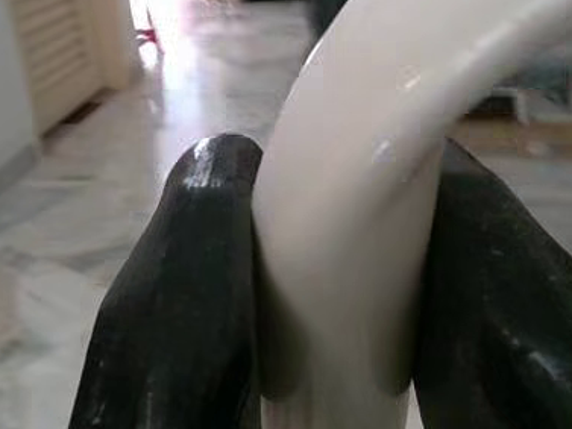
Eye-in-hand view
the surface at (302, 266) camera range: 6.6 cm.
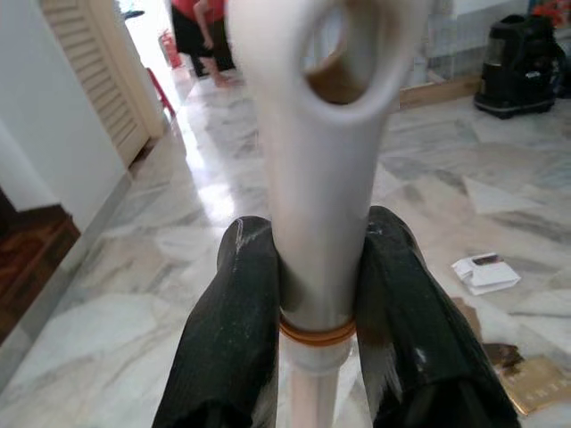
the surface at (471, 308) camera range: 93.7 cm.
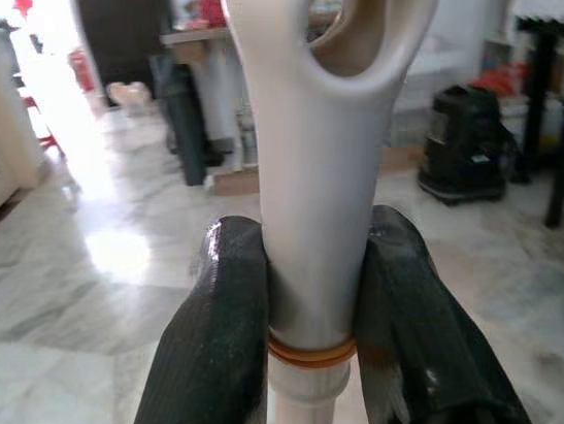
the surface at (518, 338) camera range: 103.8 cm.
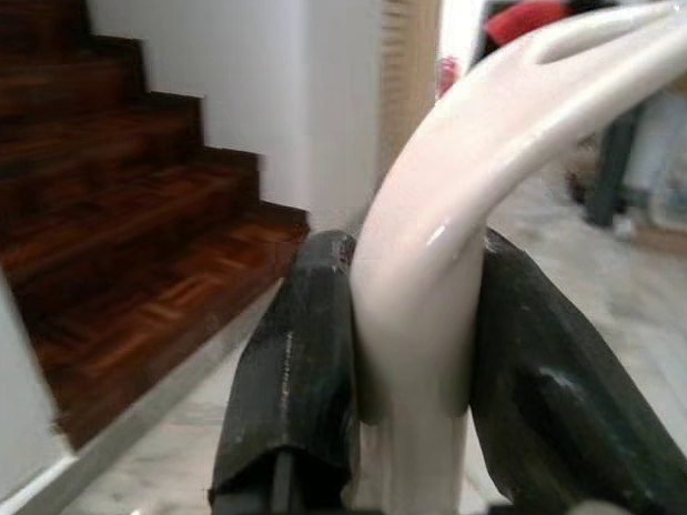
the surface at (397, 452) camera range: 7.8 cm.
